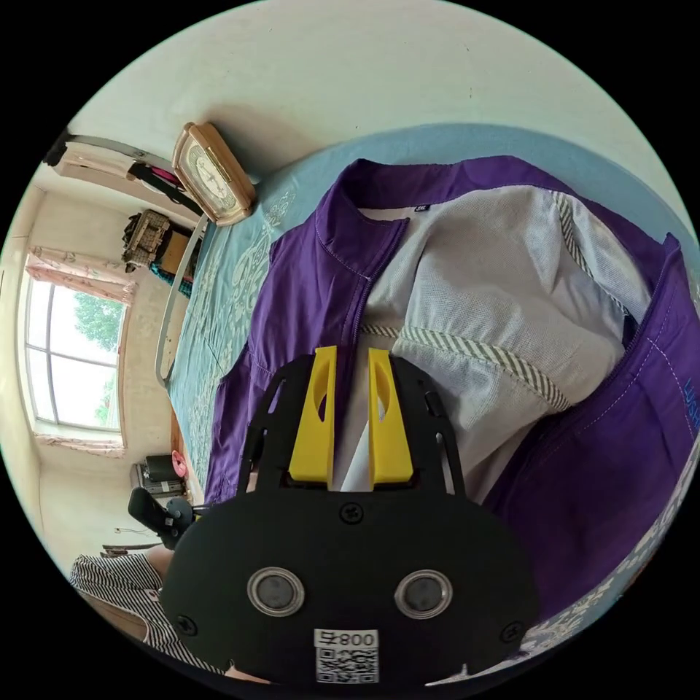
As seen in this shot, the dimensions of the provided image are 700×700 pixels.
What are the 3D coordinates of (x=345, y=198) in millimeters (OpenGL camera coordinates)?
(-3, 166, -180)

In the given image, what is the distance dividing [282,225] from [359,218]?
0.206 m

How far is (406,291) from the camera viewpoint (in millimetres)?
135

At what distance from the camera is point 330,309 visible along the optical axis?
0.540ft

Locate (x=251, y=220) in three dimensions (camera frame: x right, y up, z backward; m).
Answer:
(-0.244, 0.338, -0.414)

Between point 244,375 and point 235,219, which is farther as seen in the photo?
point 235,219

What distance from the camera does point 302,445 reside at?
67 millimetres

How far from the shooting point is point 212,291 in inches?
19.12

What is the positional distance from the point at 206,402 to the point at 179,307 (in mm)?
2404

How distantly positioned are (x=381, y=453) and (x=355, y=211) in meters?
0.212

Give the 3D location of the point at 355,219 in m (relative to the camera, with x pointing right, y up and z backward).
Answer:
(0.007, 0.135, -0.177)

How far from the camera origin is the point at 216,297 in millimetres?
456

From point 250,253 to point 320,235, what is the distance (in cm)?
27.9

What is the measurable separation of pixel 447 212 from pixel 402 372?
11.4 centimetres

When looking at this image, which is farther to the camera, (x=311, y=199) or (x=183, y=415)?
(x=183, y=415)

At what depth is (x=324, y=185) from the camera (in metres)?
0.264

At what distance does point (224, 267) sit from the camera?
0.456m

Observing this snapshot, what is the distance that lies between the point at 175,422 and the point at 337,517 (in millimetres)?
3561

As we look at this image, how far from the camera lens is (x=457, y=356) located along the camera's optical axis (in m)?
0.092

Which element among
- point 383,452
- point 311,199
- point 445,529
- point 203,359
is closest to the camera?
point 445,529

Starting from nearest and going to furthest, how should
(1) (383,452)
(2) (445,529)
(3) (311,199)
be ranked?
(2) (445,529)
(1) (383,452)
(3) (311,199)

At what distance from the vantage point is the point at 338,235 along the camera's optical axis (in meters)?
0.173

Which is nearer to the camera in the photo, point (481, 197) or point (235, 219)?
point (481, 197)
